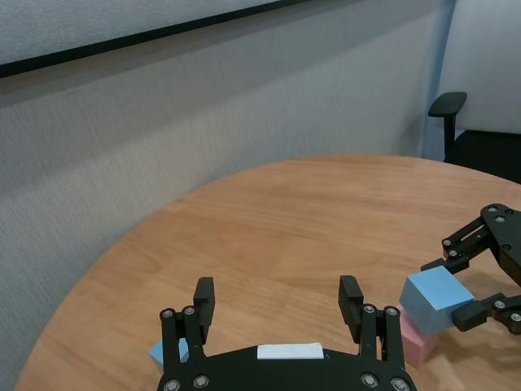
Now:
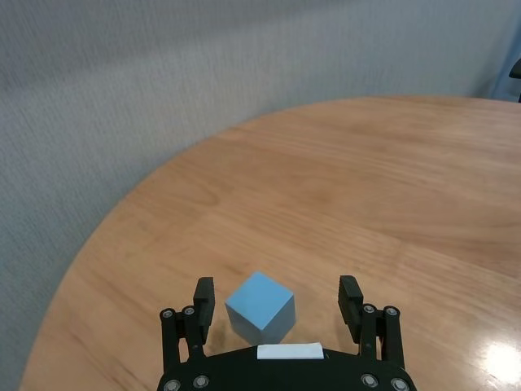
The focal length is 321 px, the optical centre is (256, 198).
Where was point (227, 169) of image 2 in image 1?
[169, 239]
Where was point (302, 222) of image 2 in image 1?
[221, 280]
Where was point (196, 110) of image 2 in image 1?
[143, 191]
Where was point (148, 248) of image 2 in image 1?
[102, 315]
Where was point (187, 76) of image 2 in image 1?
[132, 167]
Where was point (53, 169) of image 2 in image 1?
[23, 258]
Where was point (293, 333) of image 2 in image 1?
hidden
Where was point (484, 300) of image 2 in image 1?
[340, 326]
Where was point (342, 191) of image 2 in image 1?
[255, 249]
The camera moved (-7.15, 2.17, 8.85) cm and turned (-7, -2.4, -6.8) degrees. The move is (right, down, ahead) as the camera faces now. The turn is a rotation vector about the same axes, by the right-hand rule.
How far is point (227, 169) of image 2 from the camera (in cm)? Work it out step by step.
Match in image 1: (169, 239)
Lens distortion: small
Without the rotation = (169, 239) rotated by (7, 2.4, 6.8) degrees = (182, 190)
Shift in x = 182 - 227 = -45 px
Pixels from centre = 182 - 256 = -74 px
Depth = (focal length · move right - pixels from centre · move ahead) / shift = (321 · (-7.15) - (-74) · 8.85) / (-45) = (-2295.15 - (-654.9)) / (-45) = -1640.25 / (-45) = 36.5 cm
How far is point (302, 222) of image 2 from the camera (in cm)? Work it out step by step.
Match in image 1: (221, 280)
Lens distortion: small
Without the rotation = (221, 280) rotated by (7, 2.4, 6.8) degrees = (228, 235)
Shift in x = 228 - 302 = -74 px
Pixels from centre = 228 - 256 = -28 px
Depth = (focal length · move right - pixels from centre · move ahead) / shift = (321 · (-7.15) - (-28) · 8.85) / (-74) = (-2295.15 - (-247.8)) / (-74) = -2047.35 / (-74) = 27.7 cm
